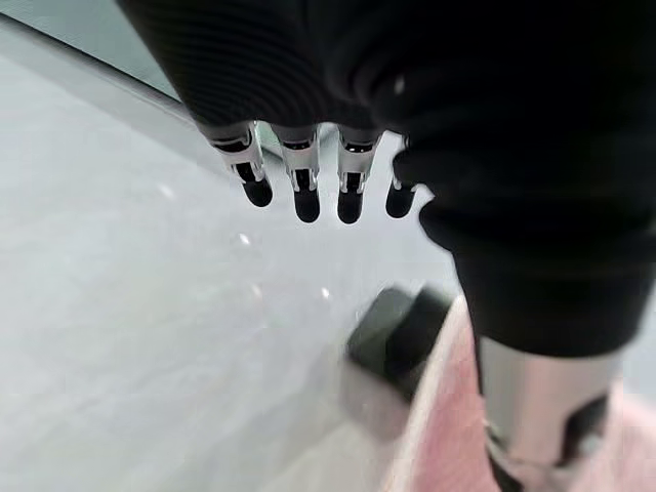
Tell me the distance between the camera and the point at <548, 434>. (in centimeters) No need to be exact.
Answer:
8 cm
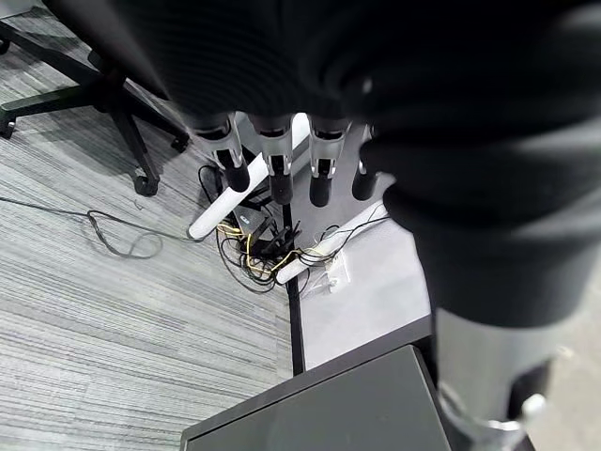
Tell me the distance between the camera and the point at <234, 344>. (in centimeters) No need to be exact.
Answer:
80 cm
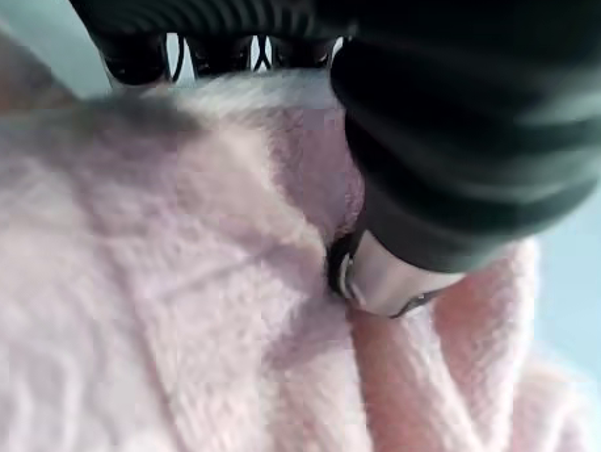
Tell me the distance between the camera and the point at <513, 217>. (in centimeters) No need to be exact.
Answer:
7 cm
